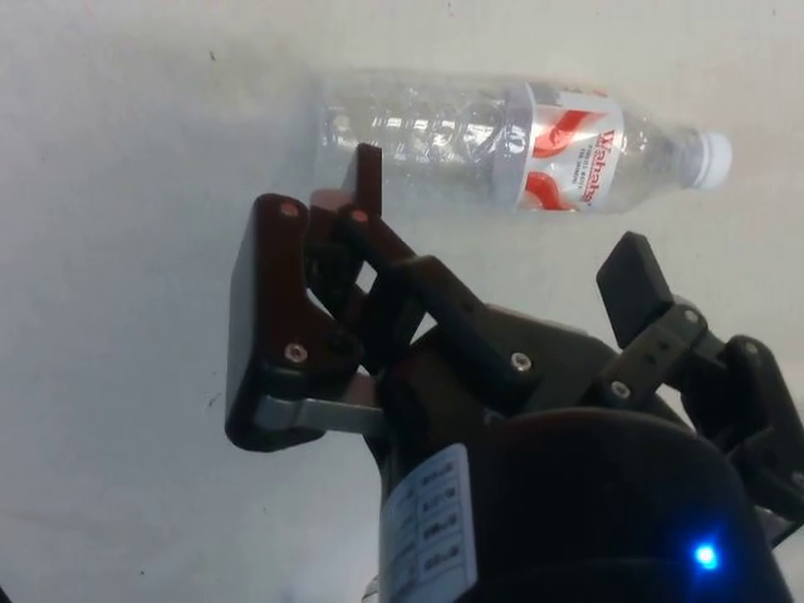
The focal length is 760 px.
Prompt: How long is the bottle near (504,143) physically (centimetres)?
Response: 22.2 centimetres

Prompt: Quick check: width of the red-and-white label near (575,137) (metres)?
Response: 0.047 metres

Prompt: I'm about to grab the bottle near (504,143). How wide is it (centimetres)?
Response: 6.5 centimetres

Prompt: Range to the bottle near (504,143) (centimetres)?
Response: 38.8 centimetres

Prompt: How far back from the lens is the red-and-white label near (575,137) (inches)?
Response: 15.3 inches

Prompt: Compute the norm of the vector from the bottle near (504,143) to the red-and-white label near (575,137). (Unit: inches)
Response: 1.4 inches

